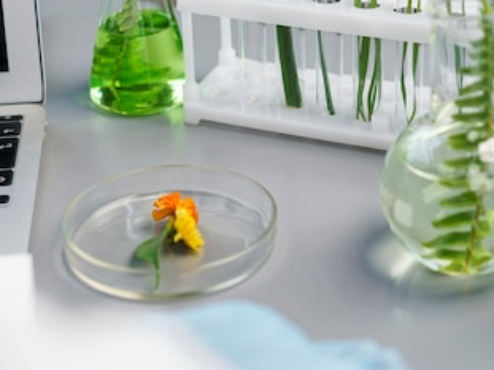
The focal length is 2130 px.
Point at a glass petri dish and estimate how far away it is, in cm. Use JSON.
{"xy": [132, 224], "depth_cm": 110.0}
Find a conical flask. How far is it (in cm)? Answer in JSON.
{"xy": [135, 27], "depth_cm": 121.7}
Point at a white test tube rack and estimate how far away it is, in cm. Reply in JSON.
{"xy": [310, 16], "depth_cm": 115.3}
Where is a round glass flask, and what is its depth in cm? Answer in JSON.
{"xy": [466, 151], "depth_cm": 101.9}
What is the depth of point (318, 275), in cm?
106.3
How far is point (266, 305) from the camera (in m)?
1.042
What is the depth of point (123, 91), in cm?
122.1
